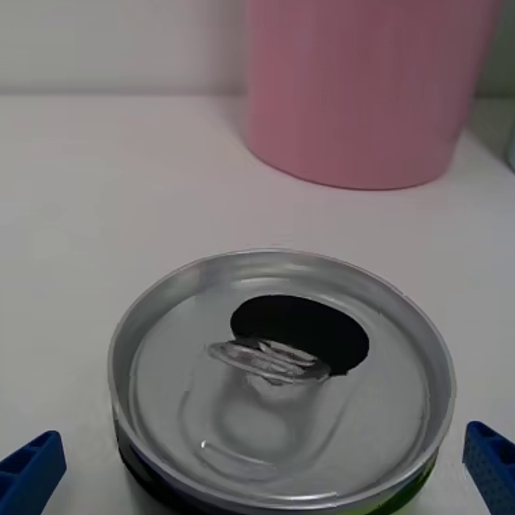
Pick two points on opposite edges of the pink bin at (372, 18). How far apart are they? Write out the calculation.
Physical span ≈ 13.7 cm
Edges: (249, 19), (494, 21)
Apparent span = √((494 - 249)² + (21 - 19)²) = 245 px
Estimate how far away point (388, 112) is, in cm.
30.2
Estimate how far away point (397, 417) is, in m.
0.077
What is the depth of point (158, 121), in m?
0.397
